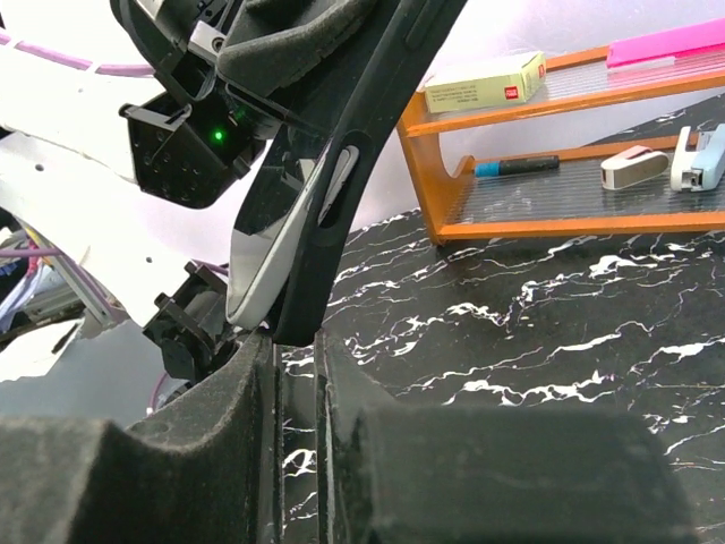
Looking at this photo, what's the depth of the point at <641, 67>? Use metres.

0.480

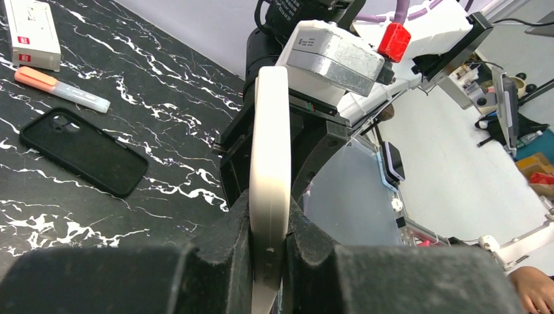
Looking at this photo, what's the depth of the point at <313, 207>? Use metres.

0.643

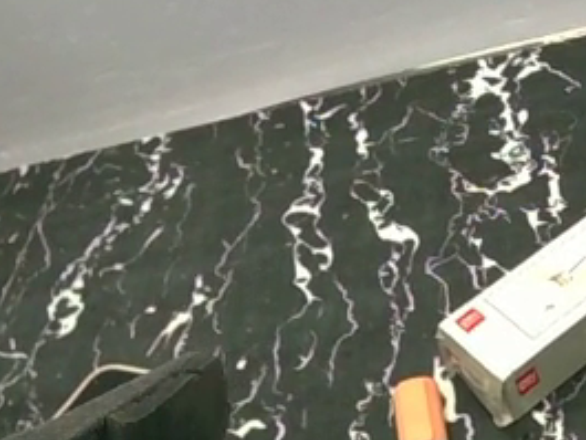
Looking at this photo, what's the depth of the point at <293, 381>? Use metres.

0.534

